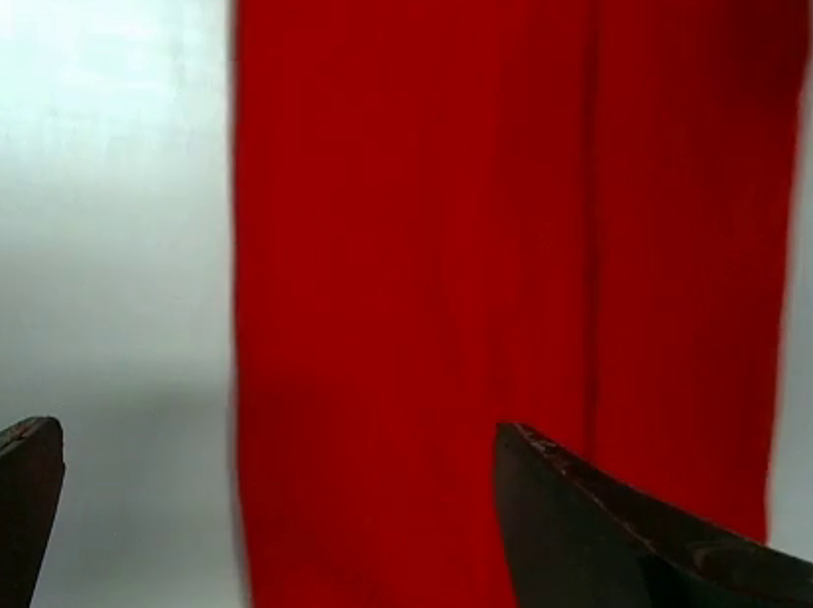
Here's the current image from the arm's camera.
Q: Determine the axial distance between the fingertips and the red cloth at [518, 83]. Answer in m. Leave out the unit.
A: 0.142
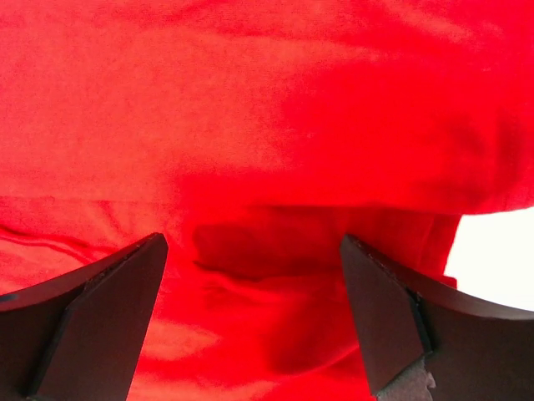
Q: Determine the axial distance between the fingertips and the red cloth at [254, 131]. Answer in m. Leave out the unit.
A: 0.028
